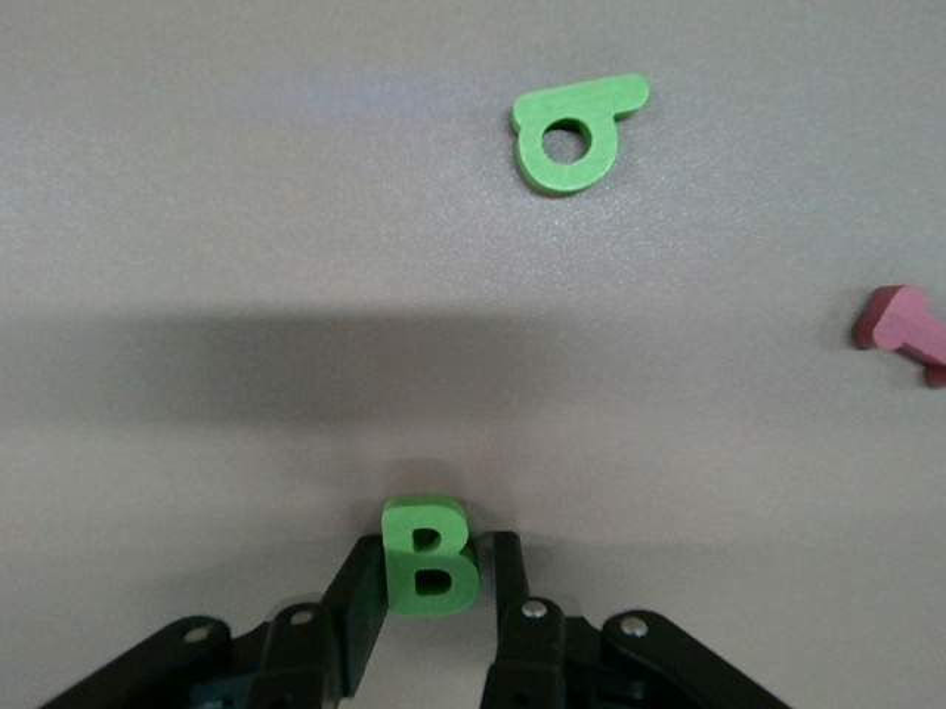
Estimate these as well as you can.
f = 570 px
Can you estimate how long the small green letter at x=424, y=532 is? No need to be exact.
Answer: about 0.03 m
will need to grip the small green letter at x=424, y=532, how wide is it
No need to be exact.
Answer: about 0.02 m
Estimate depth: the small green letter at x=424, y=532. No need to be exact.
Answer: about 0.15 m
